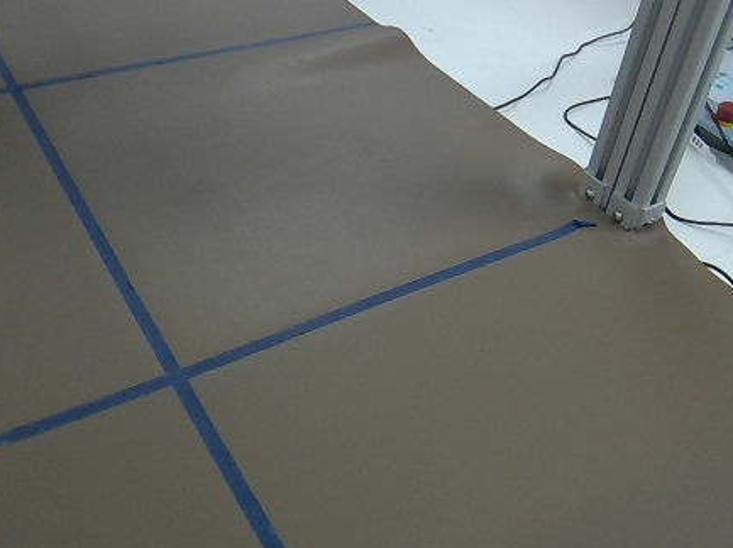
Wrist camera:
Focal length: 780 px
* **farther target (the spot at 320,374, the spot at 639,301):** The spot at 639,301.
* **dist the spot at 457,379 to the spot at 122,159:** 0.347 metres.
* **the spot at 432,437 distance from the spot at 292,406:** 0.087 metres.
